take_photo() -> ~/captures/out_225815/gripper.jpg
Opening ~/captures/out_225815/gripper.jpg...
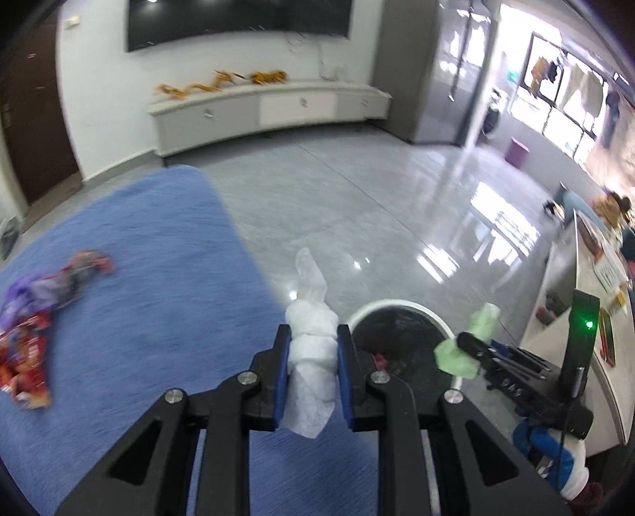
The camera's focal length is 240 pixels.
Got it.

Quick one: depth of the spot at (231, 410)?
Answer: 6.3 cm, roughly.
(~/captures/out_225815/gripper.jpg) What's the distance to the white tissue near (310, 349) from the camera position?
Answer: Roughly 10.4 cm from the viewpoint.
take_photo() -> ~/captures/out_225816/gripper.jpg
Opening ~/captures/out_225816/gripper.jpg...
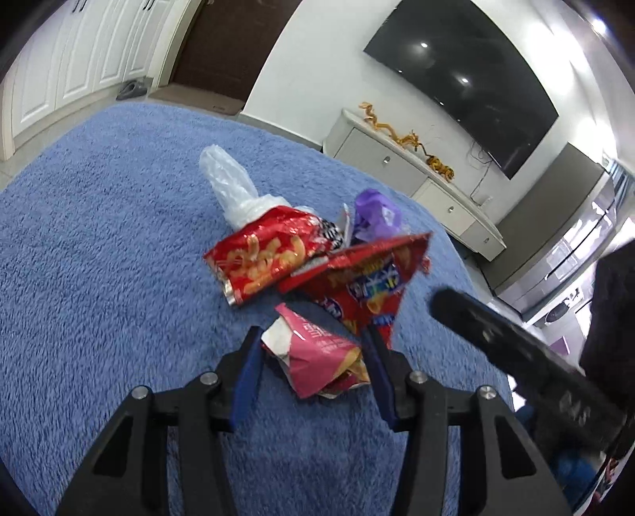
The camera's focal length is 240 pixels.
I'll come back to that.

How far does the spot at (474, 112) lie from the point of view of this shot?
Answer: Estimated at 113.2 cm.
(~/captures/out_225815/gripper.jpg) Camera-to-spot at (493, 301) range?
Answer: Maybe 79.5 cm.
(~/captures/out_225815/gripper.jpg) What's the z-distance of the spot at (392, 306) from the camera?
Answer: That's 44.8 cm.
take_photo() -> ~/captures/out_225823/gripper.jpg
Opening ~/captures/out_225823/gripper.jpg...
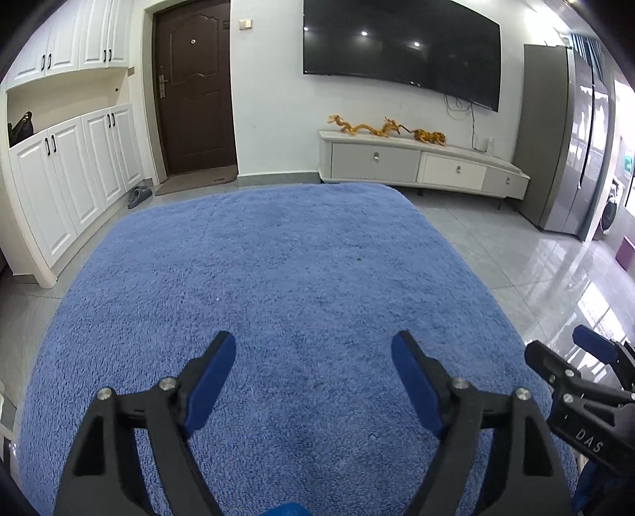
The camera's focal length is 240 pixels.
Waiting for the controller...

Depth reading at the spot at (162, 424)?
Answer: Approximately 4.9 cm.
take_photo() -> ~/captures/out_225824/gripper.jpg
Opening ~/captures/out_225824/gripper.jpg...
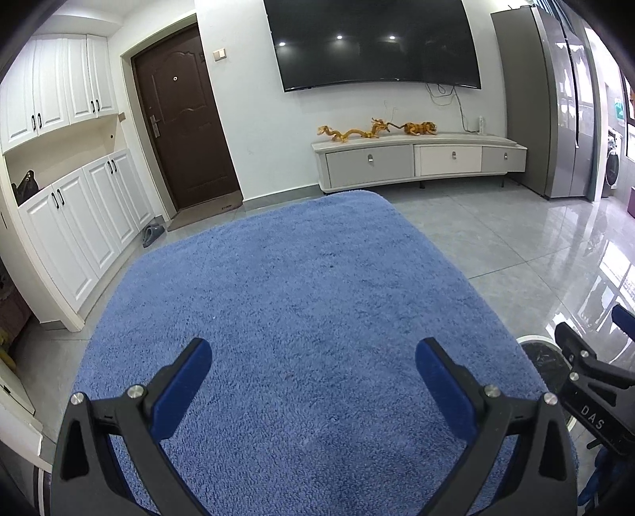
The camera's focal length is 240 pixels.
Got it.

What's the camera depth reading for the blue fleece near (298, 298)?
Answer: Approximately 27.2 cm.
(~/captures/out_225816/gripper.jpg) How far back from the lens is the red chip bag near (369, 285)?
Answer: I'd say 13.5 cm.
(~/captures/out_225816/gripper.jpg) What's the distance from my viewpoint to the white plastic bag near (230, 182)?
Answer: The white plastic bag near (230, 182) sits about 14.3 cm away.
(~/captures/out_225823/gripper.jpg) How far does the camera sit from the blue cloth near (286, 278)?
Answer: It's 24.8 cm away.
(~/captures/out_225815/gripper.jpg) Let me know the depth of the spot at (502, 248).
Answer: Close to 102.8 cm.
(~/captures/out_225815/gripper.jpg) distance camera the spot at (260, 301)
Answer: Approximately 19.7 cm.
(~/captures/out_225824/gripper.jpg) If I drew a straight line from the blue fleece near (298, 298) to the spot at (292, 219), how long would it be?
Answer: Somewhere around 20.0 cm.
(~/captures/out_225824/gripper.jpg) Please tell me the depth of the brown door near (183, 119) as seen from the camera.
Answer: Approximately 176.9 cm.
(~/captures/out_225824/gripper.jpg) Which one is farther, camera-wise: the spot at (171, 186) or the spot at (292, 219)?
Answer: The spot at (171, 186) is more distant.
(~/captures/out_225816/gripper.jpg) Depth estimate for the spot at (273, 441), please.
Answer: Maybe 9.4 cm.
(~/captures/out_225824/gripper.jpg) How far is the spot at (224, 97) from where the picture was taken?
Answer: Depth: 128.0 cm.
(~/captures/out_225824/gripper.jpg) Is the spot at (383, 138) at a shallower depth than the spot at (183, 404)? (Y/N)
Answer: N.
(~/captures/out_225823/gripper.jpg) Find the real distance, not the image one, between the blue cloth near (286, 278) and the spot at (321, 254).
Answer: Best guess: 5.4 cm.
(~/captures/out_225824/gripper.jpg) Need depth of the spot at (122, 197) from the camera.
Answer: 159.1 cm, roughly.
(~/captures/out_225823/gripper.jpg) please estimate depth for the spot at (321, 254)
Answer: 27.7 cm or so.
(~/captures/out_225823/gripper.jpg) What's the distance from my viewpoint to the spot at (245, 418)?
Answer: Its depth is about 14.0 cm.
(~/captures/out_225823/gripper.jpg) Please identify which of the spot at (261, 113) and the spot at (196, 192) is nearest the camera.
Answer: The closer one is the spot at (261, 113).
